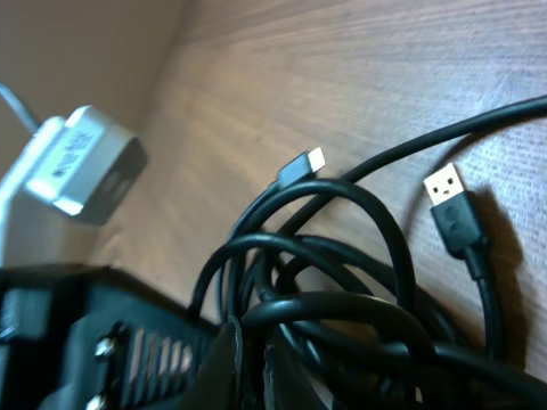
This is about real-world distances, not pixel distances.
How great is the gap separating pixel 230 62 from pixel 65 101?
380 millimetres

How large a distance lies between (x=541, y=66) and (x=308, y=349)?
0.413 feet

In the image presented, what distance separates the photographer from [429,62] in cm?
17.3

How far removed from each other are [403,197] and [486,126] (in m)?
0.041

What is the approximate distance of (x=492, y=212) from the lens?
0.132 m

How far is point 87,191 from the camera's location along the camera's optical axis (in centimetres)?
13.4

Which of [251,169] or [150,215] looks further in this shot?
[150,215]

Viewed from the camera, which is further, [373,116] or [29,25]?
[29,25]

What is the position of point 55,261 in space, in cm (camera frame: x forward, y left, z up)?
(15.7, 9.6, -2.5)

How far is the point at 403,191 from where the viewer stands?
16.4cm

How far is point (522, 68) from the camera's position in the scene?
138 mm

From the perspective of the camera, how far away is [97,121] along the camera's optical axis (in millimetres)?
136

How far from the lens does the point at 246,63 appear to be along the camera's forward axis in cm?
34.5

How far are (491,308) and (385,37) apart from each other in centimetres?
14.9

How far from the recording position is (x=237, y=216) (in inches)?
10.86

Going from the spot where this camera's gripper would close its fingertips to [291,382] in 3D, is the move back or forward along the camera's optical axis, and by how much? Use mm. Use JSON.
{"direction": "back", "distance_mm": 31}

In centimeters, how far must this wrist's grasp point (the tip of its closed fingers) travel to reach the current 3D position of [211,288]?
18.7

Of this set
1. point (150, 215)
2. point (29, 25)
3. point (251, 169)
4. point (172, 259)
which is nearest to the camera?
point (251, 169)

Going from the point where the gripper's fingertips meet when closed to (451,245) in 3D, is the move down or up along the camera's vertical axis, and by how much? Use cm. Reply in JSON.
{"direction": "up", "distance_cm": 2.1}

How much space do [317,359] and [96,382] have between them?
0.255 feet

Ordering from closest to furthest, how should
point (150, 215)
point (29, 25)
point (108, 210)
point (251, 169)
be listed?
1. point (108, 210)
2. point (251, 169)
3. point (150, 215)
4. point (29, 25)

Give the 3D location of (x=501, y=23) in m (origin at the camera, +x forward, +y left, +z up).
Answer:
(0.150, -0.090, 0.072)

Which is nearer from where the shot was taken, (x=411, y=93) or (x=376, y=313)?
(x=376, y=313)

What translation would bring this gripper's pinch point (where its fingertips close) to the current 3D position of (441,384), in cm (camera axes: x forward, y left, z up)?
(0.2, -4.9, -1.2)

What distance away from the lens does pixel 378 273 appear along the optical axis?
0.455 ft

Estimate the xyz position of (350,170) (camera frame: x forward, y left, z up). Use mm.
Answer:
(194, -40, 18)

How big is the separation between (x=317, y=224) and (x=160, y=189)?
301 millimetres
